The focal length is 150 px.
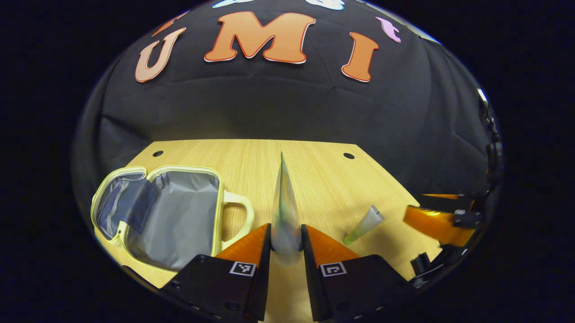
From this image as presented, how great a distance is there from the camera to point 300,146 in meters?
0.656

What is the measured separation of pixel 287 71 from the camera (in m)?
0.440

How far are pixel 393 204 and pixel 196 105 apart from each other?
859 millimetres

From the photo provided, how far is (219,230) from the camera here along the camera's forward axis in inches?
8.01

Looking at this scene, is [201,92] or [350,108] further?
[350,108]

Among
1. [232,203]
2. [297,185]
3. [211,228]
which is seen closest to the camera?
[211,228]

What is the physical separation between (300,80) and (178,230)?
668mm

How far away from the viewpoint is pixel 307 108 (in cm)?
57.1

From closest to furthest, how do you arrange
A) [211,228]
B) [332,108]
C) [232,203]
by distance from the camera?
[211,228] → [232,203] → [332,108]

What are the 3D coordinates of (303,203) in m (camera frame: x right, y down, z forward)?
(0.046, 0.117, 0.361)

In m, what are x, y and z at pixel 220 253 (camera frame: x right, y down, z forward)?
(-0.048, 0.074, 0.077)

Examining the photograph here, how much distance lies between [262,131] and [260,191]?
0.346m

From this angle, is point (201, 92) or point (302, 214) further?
point (201, 92)

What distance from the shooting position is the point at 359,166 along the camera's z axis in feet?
1.846

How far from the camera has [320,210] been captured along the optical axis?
34.1cm

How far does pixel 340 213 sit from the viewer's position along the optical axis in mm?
334

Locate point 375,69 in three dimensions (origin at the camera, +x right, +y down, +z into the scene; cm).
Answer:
(42.8, -51.5, 43.9)

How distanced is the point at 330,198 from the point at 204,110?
0.609 metres

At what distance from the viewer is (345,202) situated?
0.371 meters

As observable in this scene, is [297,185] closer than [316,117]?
Yes

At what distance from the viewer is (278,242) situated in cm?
10.5

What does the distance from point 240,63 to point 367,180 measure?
68.6 cm

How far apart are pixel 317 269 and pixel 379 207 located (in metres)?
0.400
